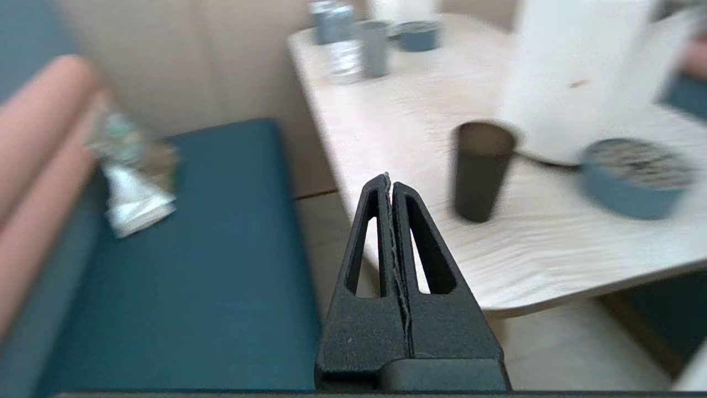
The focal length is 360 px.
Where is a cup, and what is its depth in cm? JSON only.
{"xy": [480, 168], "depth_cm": 41.4}
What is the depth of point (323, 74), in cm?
95.6
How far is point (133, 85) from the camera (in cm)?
138.3
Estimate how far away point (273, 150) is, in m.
1.327
